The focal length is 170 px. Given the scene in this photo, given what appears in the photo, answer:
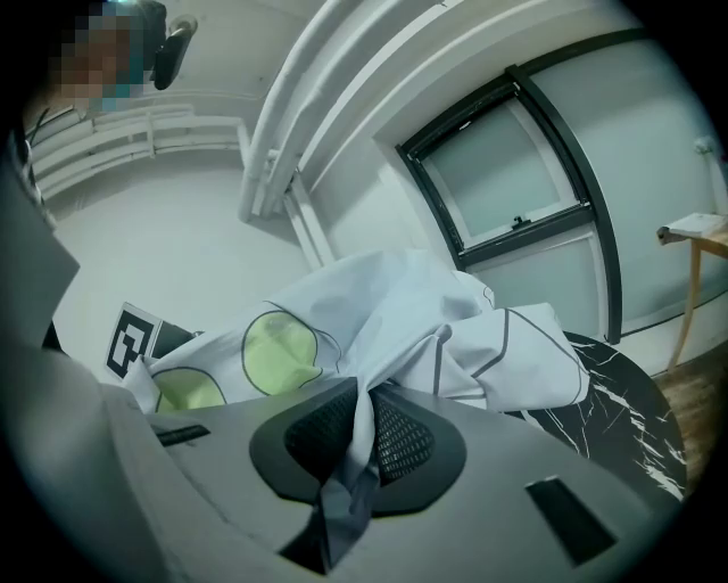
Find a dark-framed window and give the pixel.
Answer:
[511, 171]

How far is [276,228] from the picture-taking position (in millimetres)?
1467

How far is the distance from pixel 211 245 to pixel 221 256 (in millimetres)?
132

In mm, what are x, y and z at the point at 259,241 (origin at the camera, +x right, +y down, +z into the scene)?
(-904, -418, 1341)

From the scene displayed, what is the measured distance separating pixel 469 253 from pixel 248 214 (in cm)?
171.3

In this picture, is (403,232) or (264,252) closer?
(403,232)

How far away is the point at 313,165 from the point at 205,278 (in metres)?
1.177

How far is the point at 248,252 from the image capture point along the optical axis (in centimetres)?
126.0

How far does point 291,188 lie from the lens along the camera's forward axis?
1.144 metres

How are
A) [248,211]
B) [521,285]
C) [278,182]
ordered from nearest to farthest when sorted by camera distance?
[521,285] < [278,182] < [248,211]

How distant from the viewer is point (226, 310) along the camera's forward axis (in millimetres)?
1060

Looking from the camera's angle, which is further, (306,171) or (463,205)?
(306,171)

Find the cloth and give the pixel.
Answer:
[397, 318]

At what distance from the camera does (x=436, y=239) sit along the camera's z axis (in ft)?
3.003

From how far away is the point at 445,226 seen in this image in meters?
0.998

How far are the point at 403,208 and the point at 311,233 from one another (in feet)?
2.130

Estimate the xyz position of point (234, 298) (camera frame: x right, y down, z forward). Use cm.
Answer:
(-96.7, 6.8, 111.6)

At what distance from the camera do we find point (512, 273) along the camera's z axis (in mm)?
868

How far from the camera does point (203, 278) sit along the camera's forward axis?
3.254ft
